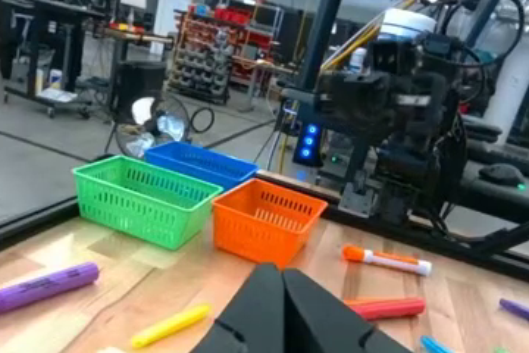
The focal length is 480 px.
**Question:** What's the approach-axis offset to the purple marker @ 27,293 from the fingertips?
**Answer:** Measured along the approach axis, the fingertips are short of the purple marker @ 27,293 by 17.0 centimetres.

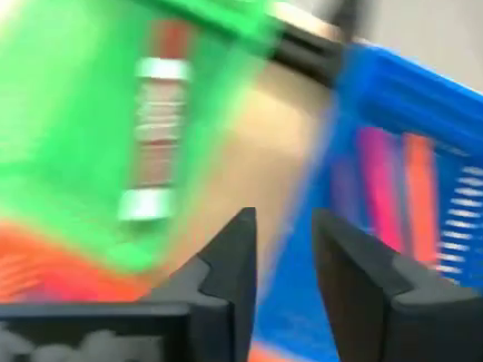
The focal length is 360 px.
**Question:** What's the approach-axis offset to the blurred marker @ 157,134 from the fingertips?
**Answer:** Measured along the approach axis, the fingertips are short of the blurred marker @ 157,134 by 9.9 centimetres.

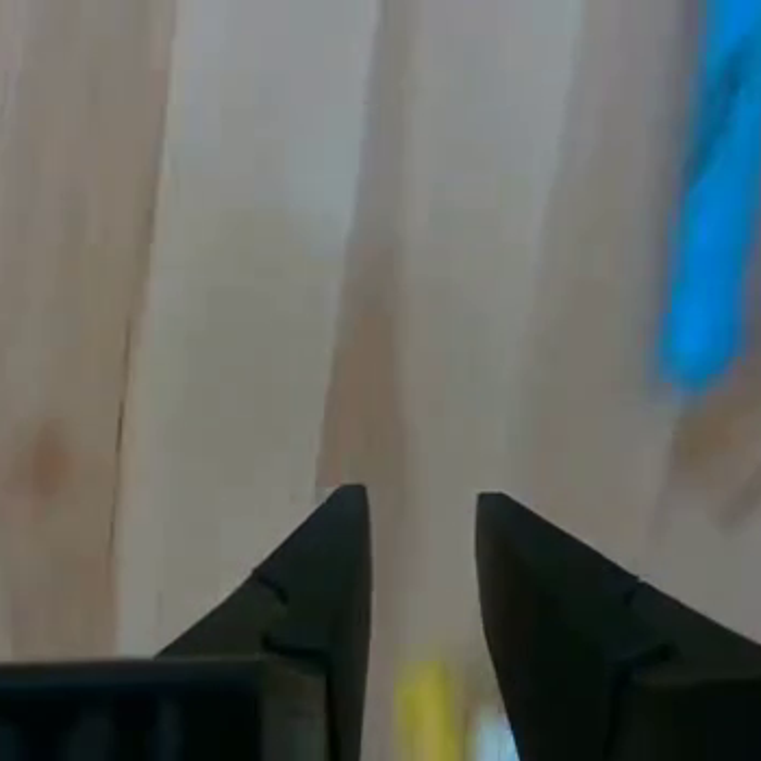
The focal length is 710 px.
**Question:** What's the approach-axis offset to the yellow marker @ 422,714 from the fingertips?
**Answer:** Measured along the approach axis, the fingertips are short of the yellow marker @ 422,714 by 5.1 centimetres.

